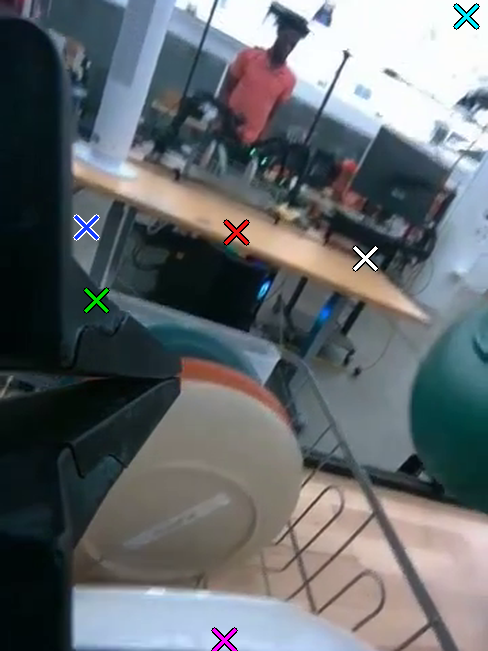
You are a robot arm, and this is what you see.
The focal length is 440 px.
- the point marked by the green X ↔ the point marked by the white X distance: 3.08 meters
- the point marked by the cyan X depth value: 3.76 meters
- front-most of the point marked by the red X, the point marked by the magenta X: The point marked by the magenta X
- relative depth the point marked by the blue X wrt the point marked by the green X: 3.26 meters
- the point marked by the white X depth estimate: 2.99 meters
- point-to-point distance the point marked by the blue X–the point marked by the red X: 1.88 meters
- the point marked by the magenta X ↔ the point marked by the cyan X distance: 4.89 meters
